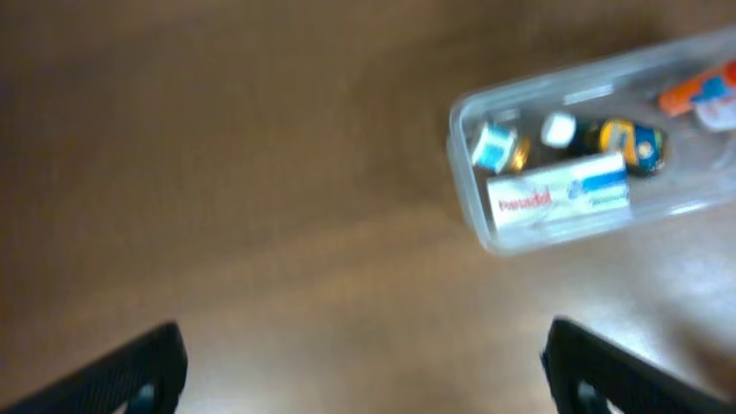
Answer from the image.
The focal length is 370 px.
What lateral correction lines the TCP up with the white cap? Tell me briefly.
Probably 18.7 cm right.
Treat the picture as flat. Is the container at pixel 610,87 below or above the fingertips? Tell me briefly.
In the picture, the container at pixel 610,87 is above the fingertips.
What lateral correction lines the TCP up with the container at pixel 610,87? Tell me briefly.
Probably 25.8 cm right.
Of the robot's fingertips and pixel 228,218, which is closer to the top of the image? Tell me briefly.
Pixel 228,218 is closer to the top edge than the robot's fingertips.
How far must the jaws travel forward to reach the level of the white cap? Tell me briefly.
I'd say 29.4 cm.
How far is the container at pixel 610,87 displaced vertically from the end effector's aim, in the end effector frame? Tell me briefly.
Moving 1.3 cm up aligns it.
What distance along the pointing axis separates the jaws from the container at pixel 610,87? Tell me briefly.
Approx. 34.3 cm.
